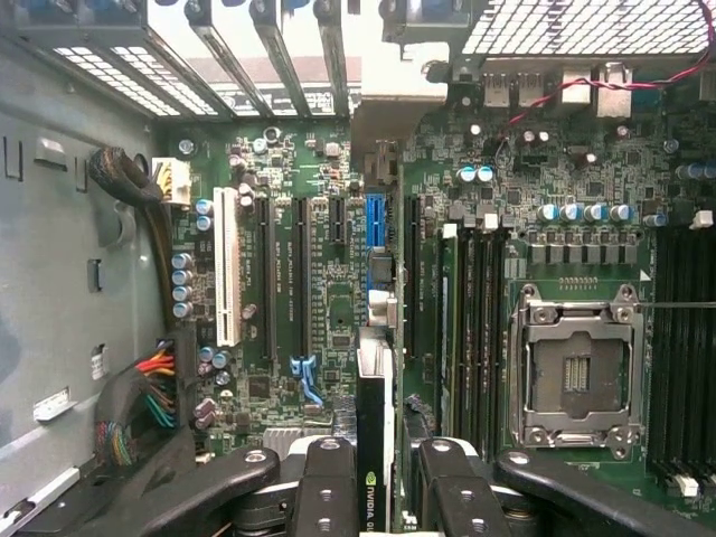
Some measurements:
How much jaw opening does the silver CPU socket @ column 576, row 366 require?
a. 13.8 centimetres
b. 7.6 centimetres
b.
